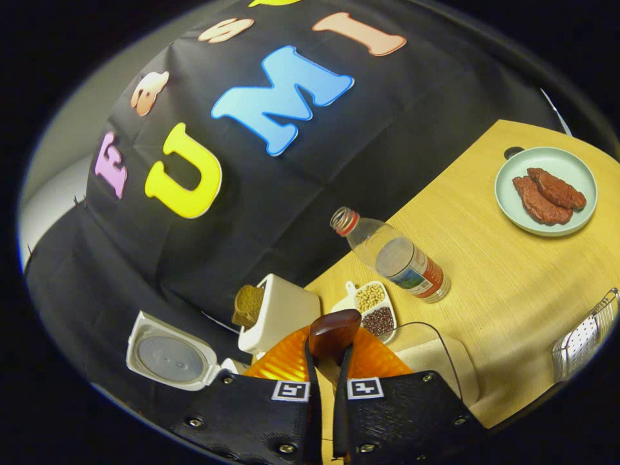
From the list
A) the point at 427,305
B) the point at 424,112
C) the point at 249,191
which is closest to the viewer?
the point at 427,305

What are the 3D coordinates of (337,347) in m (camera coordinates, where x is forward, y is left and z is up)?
(0.095, -0.013, -0.070)

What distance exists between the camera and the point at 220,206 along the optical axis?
0.633m

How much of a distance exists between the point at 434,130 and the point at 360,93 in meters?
0.233

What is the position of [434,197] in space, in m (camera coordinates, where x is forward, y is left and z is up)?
(0.414, -0.285, 0.094)

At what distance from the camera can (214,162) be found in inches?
22.08

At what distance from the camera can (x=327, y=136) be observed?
50.2 centimetres

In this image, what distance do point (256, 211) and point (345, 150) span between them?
334 mm

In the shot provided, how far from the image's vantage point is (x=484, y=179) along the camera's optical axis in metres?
0.298

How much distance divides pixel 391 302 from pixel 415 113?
1.751 ft

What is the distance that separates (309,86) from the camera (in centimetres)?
43.2

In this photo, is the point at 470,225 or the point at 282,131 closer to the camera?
the point at 470,225

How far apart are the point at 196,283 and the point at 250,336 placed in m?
0.574

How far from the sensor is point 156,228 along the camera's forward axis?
0.684 metres

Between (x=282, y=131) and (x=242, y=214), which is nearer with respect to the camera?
(x=282, y=131)

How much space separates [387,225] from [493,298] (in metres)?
0.194

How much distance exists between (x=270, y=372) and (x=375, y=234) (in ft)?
0.618

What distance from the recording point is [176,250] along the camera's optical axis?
28.65 inches

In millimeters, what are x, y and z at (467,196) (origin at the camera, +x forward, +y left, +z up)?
(324, -312, 84)

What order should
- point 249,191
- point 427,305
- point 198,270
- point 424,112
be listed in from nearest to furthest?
point 427,305, point 424,112, point 249,191, point 198,270

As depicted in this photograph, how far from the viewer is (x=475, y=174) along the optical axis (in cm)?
32.8

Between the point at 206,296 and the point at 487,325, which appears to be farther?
the point at 206,296

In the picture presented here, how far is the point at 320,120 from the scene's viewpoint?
482 mm
